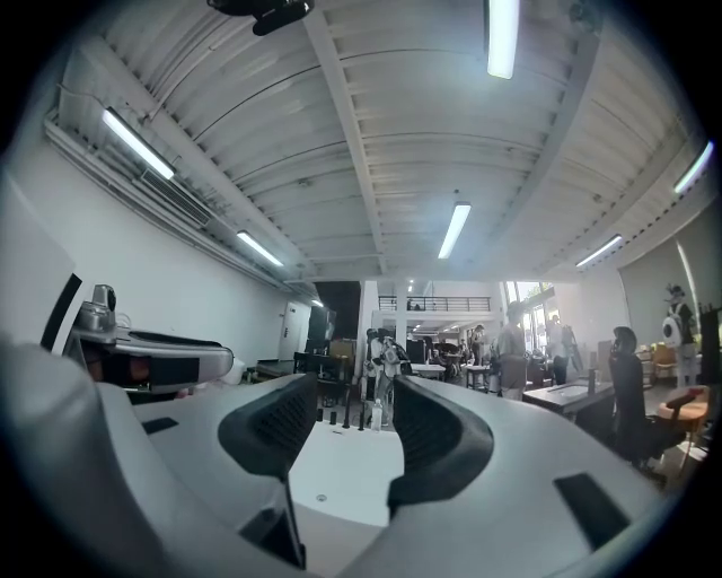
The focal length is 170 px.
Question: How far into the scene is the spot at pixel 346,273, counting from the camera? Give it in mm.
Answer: approx. 3995 millimetres

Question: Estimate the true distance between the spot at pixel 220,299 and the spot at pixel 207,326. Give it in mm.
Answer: approx. 644 millimetres

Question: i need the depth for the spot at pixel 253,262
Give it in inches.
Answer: approx. 144.2 inches

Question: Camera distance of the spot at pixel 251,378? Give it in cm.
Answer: approx. 314.6 centimetres

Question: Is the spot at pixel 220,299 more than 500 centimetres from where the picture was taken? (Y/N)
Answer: N

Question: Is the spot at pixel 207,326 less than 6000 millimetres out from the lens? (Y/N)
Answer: Y

